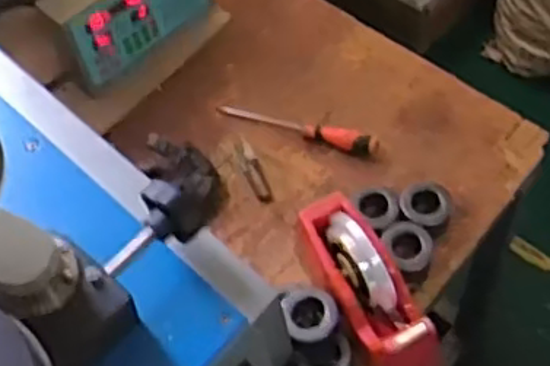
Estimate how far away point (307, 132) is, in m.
1.065
